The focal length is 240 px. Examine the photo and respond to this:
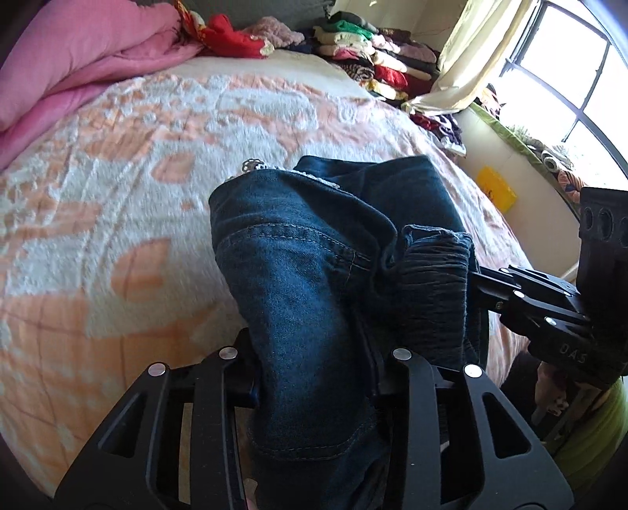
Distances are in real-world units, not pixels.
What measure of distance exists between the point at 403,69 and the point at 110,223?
1.887 metres

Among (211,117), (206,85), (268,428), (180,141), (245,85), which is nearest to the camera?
(268,428)

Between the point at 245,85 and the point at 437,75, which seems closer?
the point at 245,85

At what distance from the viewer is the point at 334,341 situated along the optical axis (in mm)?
89

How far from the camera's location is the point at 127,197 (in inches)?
6.77

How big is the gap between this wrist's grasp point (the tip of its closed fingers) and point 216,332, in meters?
0.063

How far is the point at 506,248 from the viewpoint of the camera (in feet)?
1.166

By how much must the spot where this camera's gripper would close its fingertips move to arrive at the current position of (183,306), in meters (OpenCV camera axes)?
(-0.084, 0.001, 0.008)

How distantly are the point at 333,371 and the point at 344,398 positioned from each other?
0.013 m

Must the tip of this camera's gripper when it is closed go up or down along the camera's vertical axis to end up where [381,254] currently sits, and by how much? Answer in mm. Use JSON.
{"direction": "up", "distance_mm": 33}

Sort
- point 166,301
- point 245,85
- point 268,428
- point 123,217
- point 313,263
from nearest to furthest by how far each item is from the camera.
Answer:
point 268,428, point 313,263, point 166,301, point 123,217, point 245,85

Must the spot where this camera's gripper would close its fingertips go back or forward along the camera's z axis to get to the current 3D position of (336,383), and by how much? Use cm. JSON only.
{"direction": "back", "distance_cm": 4.8}

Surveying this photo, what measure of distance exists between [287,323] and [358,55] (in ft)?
5.788

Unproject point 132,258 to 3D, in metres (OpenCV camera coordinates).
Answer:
(-0.134, 0.006, 0.144)

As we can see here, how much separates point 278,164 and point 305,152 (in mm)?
58

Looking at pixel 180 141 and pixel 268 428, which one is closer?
pixel 268 428

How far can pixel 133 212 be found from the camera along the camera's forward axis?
166 mm

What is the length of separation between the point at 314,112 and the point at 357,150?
0.124 metres

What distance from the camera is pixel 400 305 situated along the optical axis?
11.4 centimetres

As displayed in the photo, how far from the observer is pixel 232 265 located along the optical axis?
95 mm

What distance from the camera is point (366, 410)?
0.274 feet

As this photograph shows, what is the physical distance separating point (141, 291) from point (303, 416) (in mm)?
132

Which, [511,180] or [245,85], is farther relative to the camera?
[511,180]

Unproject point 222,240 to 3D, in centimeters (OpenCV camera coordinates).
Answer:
(-4.0, -0.5, 10.2)

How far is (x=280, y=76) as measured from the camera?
1.995 feet

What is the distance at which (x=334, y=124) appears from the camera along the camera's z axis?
0.402m

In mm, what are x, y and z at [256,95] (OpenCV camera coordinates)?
(-113, -313, 405)
